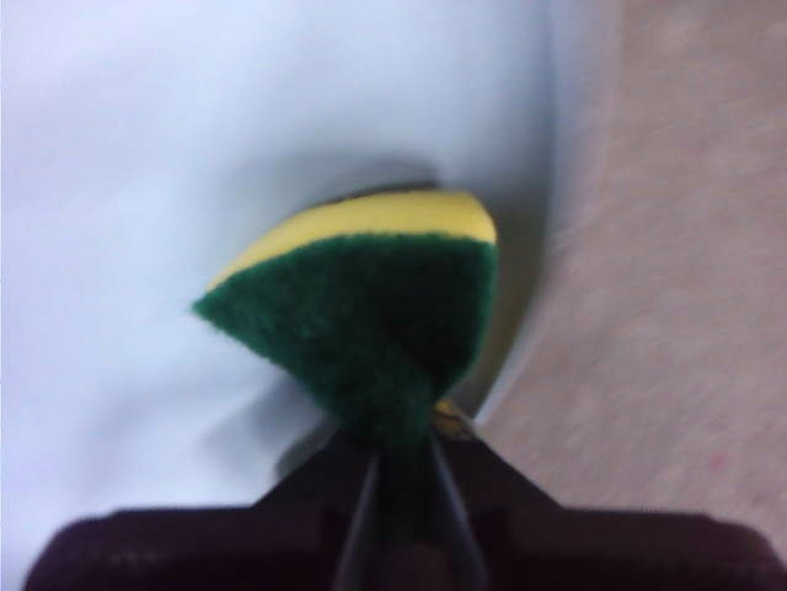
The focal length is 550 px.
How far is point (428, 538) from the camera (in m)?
0.10
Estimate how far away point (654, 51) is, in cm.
31.8
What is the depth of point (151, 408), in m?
0.17
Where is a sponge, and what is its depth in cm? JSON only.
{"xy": [364, 294], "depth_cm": 11.9}
